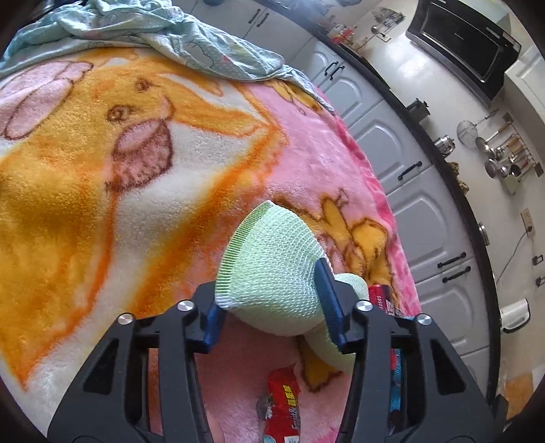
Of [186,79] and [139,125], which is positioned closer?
[139,125]

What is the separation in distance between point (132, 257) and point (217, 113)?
16.3 cm

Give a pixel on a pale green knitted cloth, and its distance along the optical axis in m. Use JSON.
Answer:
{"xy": [273, 262], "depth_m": 0.104}

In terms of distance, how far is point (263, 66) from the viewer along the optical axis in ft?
0.98

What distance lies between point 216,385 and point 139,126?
0.18 metres

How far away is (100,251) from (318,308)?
12.2 centimetres

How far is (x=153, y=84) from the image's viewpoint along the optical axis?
0.16 metres

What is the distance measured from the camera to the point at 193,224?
0.12 meters

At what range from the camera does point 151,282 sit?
9.4 cm

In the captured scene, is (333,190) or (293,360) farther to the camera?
(333,190)

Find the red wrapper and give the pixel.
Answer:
(284, 406)

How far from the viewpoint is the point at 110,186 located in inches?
3.87

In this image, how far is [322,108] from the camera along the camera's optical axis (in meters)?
0.39

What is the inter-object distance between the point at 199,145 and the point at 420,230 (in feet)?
2.72

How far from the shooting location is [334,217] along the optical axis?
0.738ft

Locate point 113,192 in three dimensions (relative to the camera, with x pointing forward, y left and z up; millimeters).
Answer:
(98, 95, 15)

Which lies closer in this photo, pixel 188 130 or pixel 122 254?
pixel 122 254

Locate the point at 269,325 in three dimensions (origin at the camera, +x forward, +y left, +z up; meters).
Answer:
(0.096, 0.001, -0.055)

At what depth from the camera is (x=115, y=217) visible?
0.09 metres
